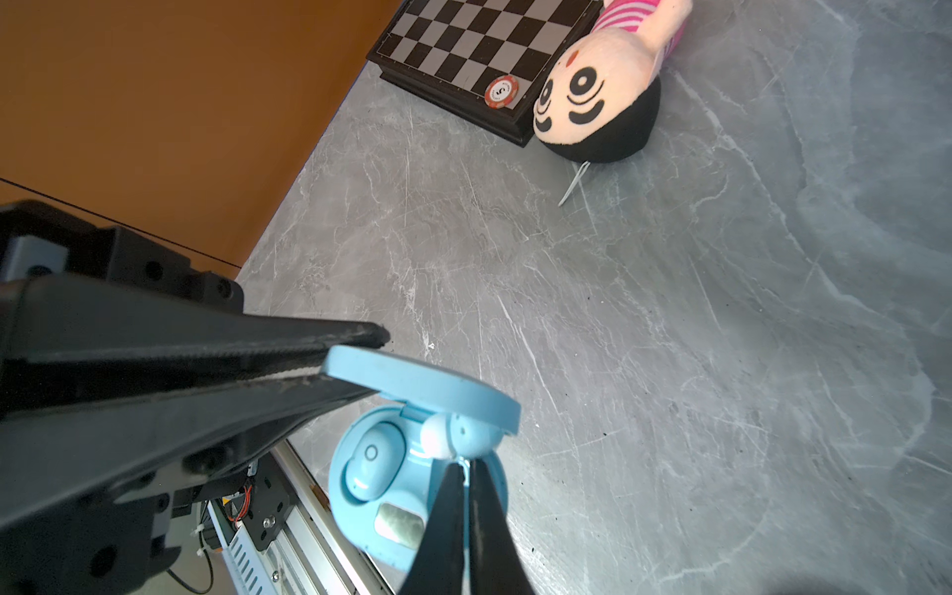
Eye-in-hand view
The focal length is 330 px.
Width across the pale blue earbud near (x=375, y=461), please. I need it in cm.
1.5
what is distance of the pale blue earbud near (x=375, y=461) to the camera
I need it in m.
0.101
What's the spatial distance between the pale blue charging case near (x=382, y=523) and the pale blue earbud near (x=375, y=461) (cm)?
1.7
